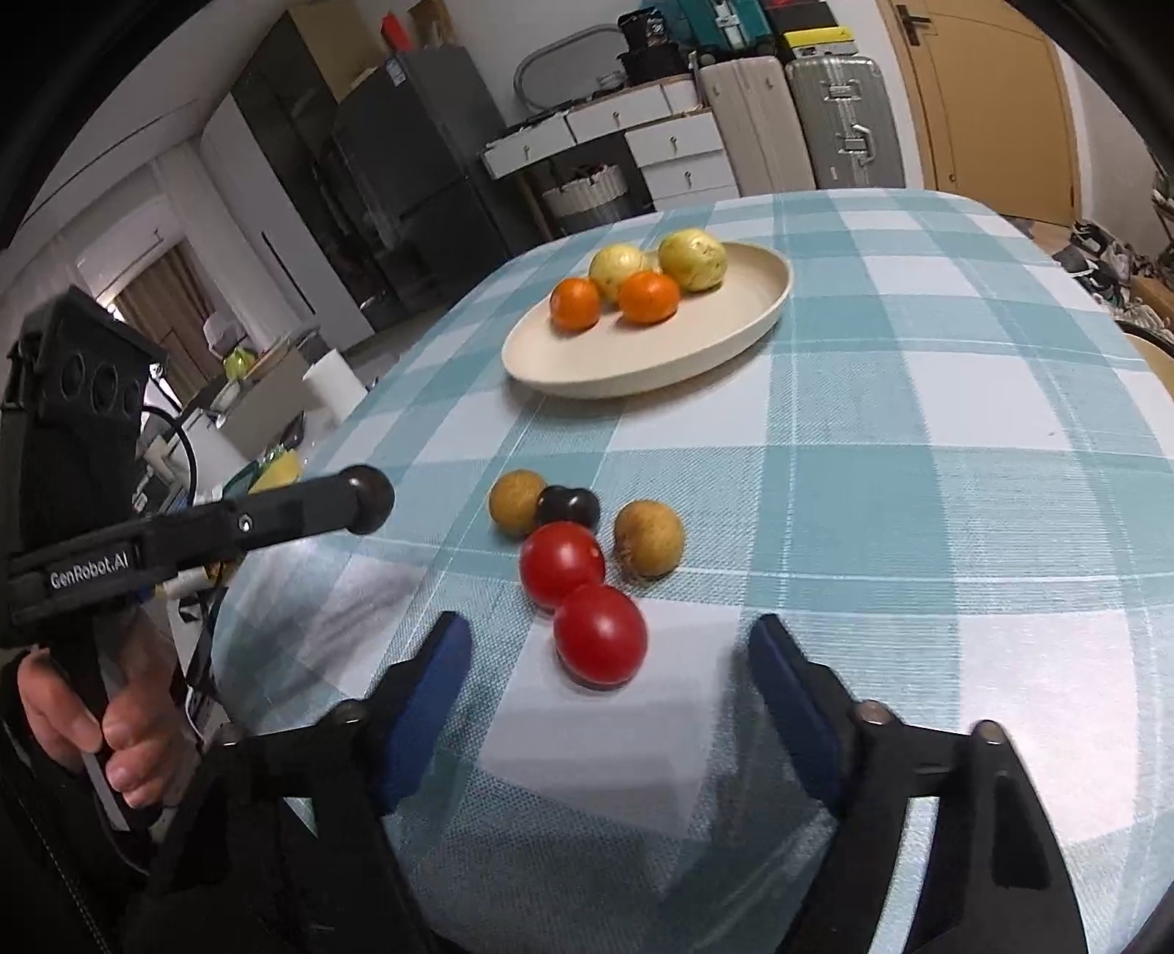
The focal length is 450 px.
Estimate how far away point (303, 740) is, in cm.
6.4
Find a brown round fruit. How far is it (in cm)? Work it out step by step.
Position in the image: (515, 492)
Edges: (506, 533), (522, 469)
Size in the image = sqrt((522 - 506)**2 + (533 - 469)**2) = 66 px
Actual size ~ 2.8 cm
Depth = focal length * actual size / size in the image = 450 * 2.8 / 66 = 19.1 cm
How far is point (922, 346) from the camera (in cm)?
18.6
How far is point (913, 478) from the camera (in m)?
0.143
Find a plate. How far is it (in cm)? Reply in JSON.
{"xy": [540, 365], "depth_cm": 29.4}
